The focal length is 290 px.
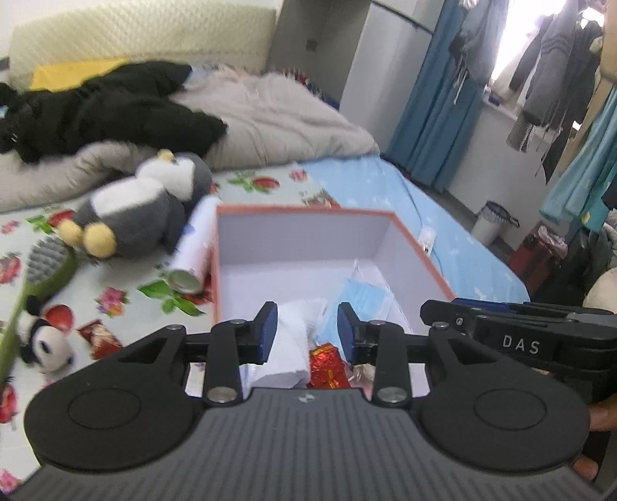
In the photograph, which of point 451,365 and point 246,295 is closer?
point 451,365

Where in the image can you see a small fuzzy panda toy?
(46, 343)

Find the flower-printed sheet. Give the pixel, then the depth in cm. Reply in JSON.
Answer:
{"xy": [127, 301], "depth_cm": 37.2}

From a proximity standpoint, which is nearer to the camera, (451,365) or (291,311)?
(451,365)

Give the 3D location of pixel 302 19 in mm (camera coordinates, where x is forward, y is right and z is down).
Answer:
(1666, -43, -1637)

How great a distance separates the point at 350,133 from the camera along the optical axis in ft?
3.33

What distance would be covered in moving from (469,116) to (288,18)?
5.086 ft

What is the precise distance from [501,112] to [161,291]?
2.39 metres

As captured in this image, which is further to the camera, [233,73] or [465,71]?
[465,71]

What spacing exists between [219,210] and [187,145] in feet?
0.89

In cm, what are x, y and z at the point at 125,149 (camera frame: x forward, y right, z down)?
(52.4, -40.7, -20.5)

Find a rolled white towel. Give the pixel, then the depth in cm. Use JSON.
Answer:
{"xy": [293, 339], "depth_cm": 28.7}

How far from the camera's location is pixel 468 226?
2.06 meters

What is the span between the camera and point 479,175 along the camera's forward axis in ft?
6.63

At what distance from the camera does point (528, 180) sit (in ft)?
5.44

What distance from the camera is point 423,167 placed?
2.25m

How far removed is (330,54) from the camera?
71.08 inches

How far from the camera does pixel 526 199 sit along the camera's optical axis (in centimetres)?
171.7

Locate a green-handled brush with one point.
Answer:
[42, 270]

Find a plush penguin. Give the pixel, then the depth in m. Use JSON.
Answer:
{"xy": [143, 208], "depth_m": 0.386}

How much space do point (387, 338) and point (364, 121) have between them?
7.532ft

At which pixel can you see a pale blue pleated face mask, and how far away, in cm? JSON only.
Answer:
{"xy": [363, 305], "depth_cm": 46.7}

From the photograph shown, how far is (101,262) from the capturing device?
404 millimetres
